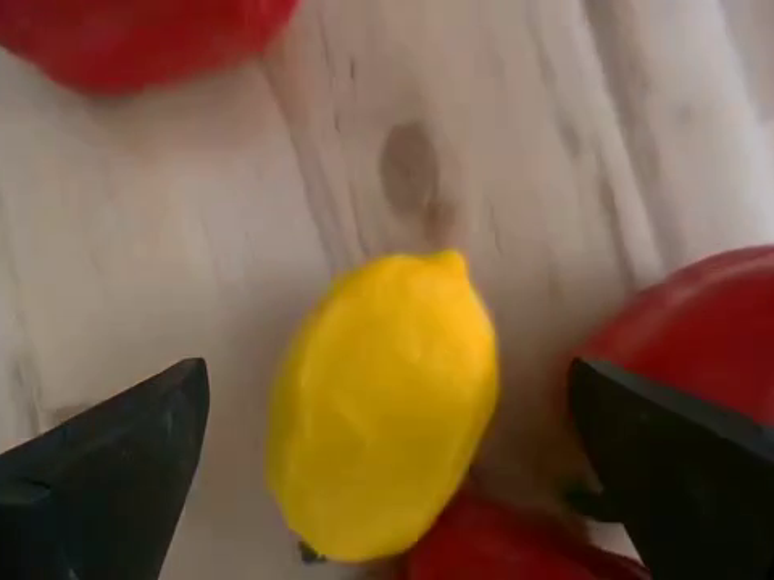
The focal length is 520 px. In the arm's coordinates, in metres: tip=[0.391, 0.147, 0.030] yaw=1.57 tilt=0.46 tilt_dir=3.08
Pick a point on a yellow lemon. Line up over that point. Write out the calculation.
Yellow lemon: at (384, 405)
Where the gripper would land: (398, 381)
Offset right in the image ≈ -0.004 m
Offset up in the image ≈ -0.005 m
Image right, in the arm's axes = (cos(yaw), sin(yaw)) = (cos(1.57), sin(1.57)) = (0.001, 1.000)
Image up, in the arm's axes = (-sin(yaw), cos(yaw)) = (-1.000, 0.001)
Move = offset right × image right + offset up × image up = -0.004 × (0.001, 1.000) + (-0.005) × (-1.000, 0.001) = (0.005, -0.004) m
Target = tip + move = (0.391, 0.147) + (0.005, -0.004) = (0.396, 0.143) m
Length of the move = √(0.005² + (-0.004)²) = 0.006 m
Lined up to begin with (within 0.02 m)? 0.006 < 0.02, so yes
